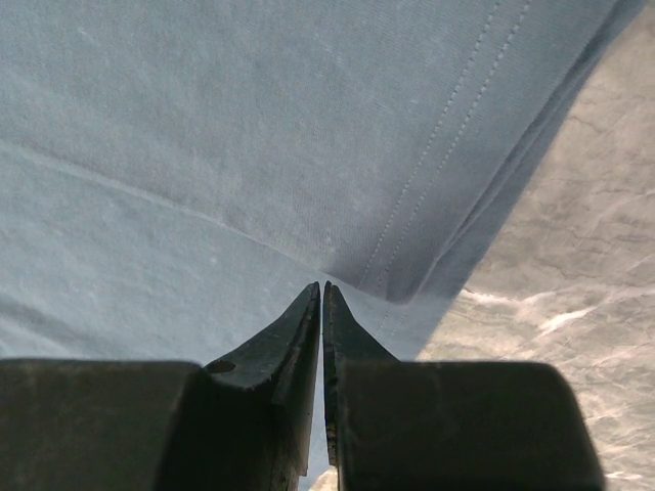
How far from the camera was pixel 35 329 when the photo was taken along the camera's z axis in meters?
0.25

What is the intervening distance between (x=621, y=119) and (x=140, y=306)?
215mm

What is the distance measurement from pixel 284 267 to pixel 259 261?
1.1 centimetres

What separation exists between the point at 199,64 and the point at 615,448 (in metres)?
0.26

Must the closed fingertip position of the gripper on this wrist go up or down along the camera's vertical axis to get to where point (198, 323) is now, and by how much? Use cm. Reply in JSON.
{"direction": "down", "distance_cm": 2.3}

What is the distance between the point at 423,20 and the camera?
0.10 metres

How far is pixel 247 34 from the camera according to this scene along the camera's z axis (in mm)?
114

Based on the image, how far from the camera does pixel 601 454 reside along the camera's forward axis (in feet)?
0.68

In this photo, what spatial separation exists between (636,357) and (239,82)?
18.3 cm

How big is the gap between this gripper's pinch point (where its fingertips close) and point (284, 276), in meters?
0.03

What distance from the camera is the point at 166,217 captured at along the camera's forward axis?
16.4cm

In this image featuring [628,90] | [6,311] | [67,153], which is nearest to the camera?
[628,90]

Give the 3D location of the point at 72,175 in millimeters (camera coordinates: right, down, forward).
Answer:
(-106, -27, 160)

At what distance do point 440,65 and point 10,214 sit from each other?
195 millimetres

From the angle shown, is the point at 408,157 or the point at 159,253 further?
the point at 159,253

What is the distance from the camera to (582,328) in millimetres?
157

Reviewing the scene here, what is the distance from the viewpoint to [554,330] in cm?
16.1

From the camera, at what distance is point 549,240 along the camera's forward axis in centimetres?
13.6

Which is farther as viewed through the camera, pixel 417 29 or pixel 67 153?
pixel 67 153

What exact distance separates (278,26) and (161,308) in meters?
0.15

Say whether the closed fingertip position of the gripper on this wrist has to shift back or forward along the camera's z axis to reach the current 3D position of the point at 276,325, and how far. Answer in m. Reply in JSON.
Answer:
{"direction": "back", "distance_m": 0.047}

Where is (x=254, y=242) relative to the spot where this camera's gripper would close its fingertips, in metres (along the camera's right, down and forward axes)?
(-0.028, -0.019, 0.014)

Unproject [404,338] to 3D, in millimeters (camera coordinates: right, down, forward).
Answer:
(31, 43, 181)

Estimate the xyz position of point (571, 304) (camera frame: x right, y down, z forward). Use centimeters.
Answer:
(8.9, 2.3, 15.1)

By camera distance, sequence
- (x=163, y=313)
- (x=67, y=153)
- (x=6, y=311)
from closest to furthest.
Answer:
(x=67, y=153) → (x=163, y=313) → (x=6, y=311)

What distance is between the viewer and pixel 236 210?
0.15 meters

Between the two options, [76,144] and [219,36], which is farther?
[76,144]
